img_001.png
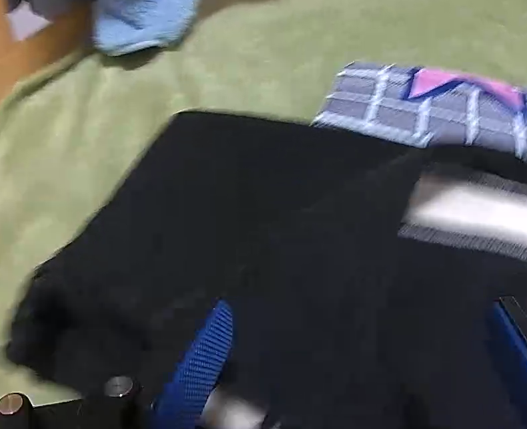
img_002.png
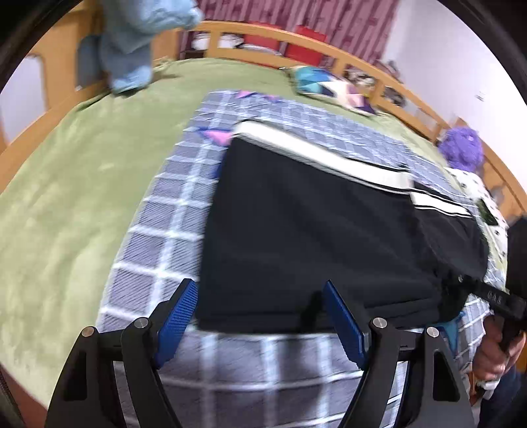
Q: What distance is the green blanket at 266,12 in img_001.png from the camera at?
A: about 50.6 centimeters
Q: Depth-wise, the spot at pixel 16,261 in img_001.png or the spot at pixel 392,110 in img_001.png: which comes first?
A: the spot at pixel 16,261 in img_001.png
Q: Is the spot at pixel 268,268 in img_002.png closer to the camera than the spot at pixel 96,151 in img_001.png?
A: yep
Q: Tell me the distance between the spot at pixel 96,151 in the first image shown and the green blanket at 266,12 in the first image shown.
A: about 31.5 centimeters
